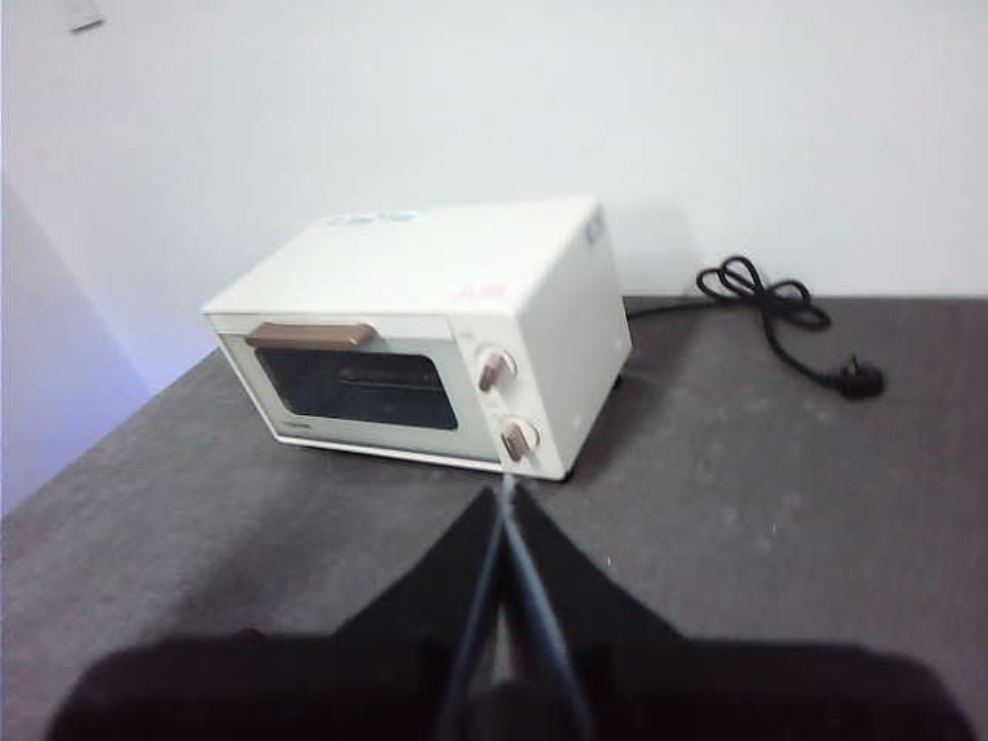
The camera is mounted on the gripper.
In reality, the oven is 26.6 cm wide.
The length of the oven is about 41.7 cm.
